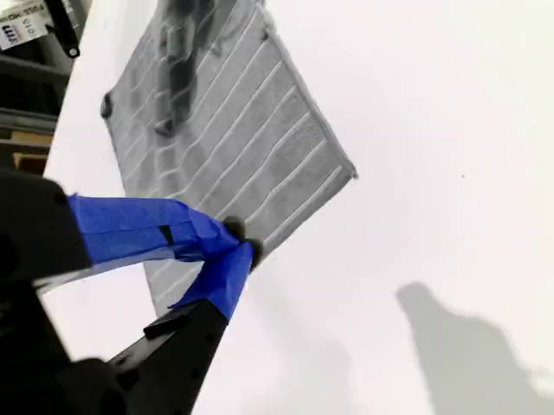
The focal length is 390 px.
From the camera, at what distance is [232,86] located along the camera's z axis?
1.135 ft

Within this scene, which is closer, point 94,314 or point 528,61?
point 528,61

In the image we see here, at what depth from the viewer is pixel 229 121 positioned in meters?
0.346

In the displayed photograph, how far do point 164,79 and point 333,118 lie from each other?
24.1 centimetres

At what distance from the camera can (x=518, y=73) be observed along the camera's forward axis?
0.184 m

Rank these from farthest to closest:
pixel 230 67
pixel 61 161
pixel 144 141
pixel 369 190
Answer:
pixel 61 161, pixel 144 141, pixel 230 67, pixel 369 190

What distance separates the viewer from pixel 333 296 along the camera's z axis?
25.8cm

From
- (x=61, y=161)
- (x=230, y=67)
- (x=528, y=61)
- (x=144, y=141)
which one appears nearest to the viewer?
(x=528, y=61)

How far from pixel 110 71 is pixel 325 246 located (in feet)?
1.584

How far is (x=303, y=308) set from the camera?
27.6 cm

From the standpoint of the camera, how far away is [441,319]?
0.681 feet

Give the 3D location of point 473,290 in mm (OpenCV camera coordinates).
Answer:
(97, 41, 196)

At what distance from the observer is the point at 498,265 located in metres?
0.188

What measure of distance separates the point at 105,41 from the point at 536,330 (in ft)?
2.149

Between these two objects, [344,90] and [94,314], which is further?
[94,314]

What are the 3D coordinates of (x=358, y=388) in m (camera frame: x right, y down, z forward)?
(0.049, 0.112, 0.243)

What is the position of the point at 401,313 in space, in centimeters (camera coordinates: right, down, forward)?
(6.9, 6.1, 22.3)

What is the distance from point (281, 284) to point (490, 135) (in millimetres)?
171

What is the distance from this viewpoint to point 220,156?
0.355 m

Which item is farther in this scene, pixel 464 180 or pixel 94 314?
pixel 94 314

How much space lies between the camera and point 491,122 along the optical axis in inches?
7.57

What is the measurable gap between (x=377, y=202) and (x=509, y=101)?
0.278ft

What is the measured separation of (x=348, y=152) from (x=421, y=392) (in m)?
0.146
